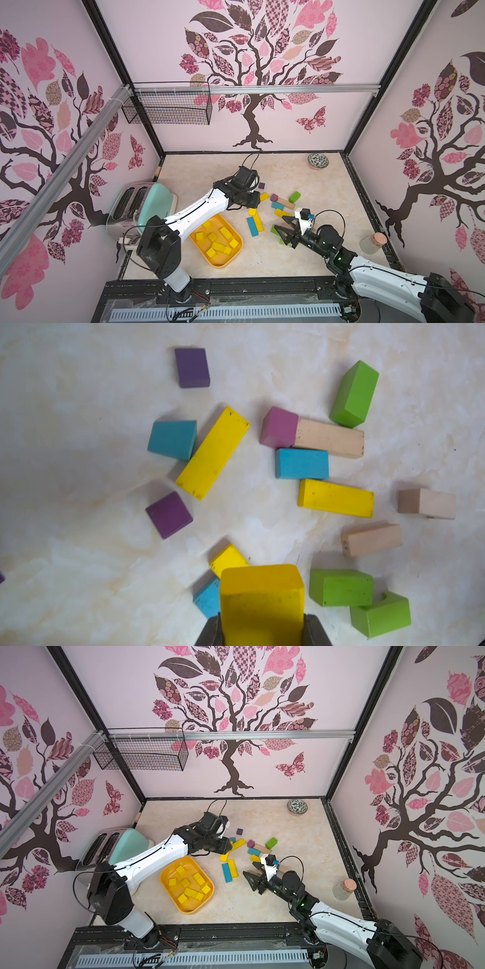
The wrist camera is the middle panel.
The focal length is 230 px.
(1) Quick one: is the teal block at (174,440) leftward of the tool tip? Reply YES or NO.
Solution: YES
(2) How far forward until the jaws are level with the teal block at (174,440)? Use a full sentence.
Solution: The along-axis distance from the fingertips to the teal block at (174,440) works out to 14.7 cm.
